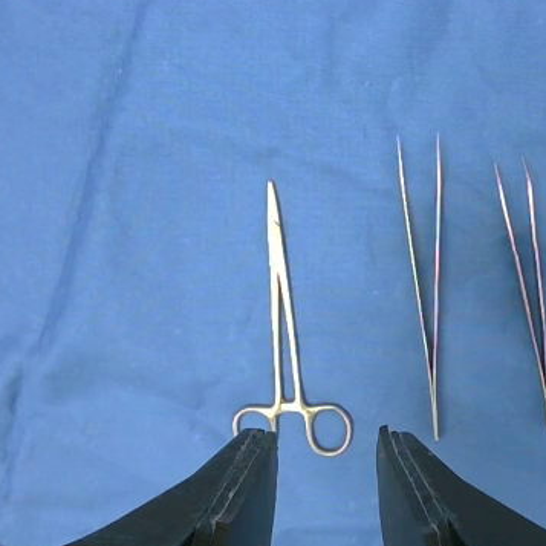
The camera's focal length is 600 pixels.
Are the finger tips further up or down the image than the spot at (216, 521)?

up

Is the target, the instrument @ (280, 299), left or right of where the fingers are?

left

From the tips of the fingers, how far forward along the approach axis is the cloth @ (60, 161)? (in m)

approx. 0.156 meters

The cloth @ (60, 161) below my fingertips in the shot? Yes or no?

no

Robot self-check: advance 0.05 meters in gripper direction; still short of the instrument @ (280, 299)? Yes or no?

yes

